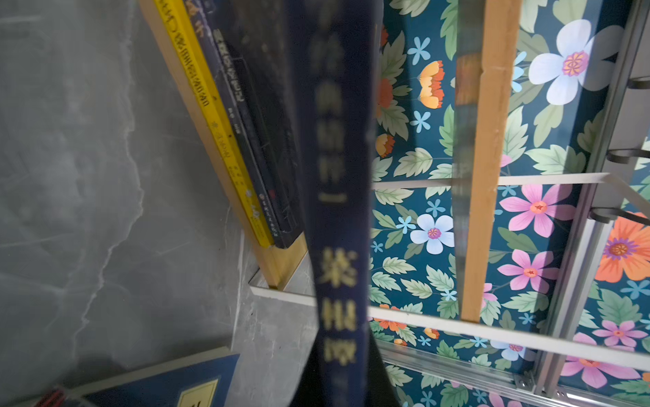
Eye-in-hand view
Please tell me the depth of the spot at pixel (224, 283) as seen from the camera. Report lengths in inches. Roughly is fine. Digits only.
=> 9
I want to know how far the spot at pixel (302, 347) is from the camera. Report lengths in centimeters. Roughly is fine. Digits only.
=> 35
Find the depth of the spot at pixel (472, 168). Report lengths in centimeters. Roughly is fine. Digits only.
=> 11
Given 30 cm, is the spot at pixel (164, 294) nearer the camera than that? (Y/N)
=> Y
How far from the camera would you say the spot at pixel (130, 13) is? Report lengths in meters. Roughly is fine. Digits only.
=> 0.15
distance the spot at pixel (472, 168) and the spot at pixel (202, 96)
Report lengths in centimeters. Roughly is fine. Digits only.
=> 16
